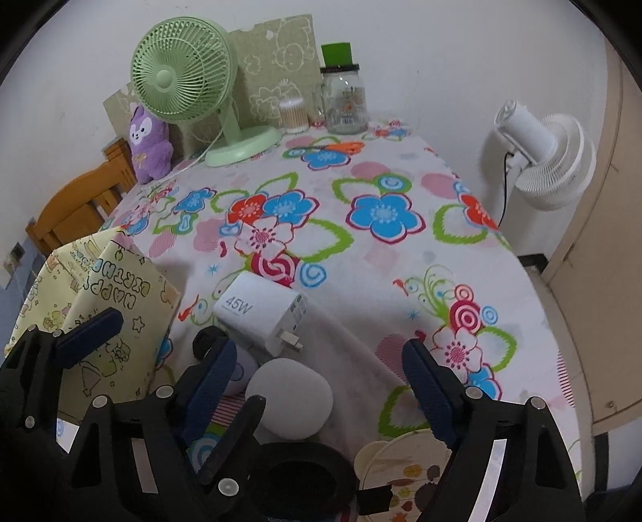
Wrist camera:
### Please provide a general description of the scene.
A table covered with a floral cloth holds a green fan, a purple toy, a glass jar, a white charger and several small items. A yellow patterned box stands on the left, and a white fan is visible near the wall on the right. Dark gripper parts with blue pads appear along the lower edge of the view.

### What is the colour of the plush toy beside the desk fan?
Purple.

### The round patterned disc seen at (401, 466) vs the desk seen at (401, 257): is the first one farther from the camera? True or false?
False.

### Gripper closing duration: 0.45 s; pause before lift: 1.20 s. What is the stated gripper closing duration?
0.45 s.

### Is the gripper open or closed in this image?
The gripper is open.

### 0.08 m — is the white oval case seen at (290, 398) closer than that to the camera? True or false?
False.

